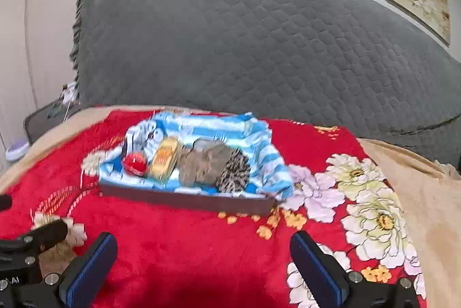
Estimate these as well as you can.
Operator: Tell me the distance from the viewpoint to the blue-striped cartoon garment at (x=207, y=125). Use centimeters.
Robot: Somewhere near 49.2 cm.
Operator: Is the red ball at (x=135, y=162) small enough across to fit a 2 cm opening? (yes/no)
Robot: no
